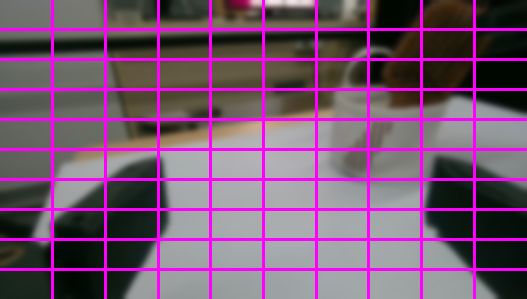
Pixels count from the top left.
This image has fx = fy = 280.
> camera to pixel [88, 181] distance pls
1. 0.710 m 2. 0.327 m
2. 0.327 m
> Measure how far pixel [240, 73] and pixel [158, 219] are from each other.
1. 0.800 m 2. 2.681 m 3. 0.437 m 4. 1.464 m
4. 1.464 m
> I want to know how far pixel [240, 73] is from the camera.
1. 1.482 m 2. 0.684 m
1. 1.482 m
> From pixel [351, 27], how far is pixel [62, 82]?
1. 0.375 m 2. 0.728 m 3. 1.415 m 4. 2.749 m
3. 1.415 m
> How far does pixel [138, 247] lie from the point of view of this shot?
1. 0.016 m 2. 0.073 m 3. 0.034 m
2. 0.073 m
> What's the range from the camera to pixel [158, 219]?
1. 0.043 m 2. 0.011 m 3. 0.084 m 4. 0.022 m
3. 0.084 m
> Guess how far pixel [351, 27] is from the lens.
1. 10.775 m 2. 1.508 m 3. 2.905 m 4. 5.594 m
2. 1.508 m
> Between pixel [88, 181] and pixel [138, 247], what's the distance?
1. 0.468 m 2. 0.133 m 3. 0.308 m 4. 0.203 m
3. 0.308 m
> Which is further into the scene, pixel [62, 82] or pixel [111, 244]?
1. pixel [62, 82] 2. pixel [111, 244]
1. pixel [62, 82]
